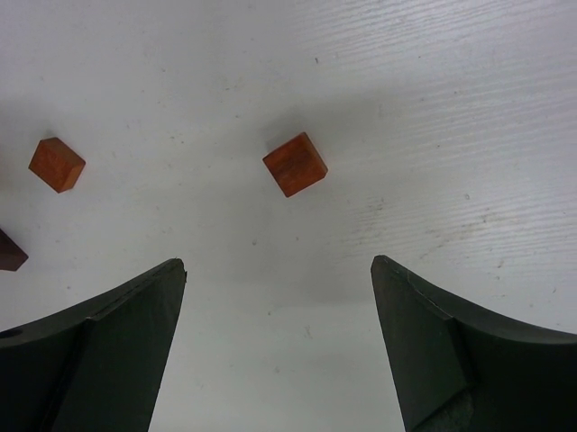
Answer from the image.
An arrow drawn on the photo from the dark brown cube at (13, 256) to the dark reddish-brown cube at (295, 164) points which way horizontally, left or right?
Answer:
Right
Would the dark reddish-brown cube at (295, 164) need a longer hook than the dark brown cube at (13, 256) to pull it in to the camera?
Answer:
No
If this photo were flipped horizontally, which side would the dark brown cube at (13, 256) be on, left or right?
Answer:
Right
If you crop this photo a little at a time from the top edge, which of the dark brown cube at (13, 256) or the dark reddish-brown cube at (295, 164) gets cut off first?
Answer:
The dark reddish-brown cube
